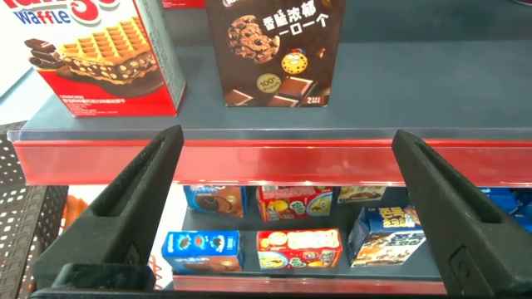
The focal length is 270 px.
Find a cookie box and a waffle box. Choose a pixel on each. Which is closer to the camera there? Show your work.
Cookie box: at (291, 249), depth ≈ 47.7 cm
Waffle box: at (276, 36), depth ≈ 18.7 cm
Comparison: 18.7 < 47.7
Closer: waffle box
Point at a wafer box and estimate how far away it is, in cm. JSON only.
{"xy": [386, 236], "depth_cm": 43.4}
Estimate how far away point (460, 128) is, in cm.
21.3
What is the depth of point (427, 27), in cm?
31.8
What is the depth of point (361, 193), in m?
0.593
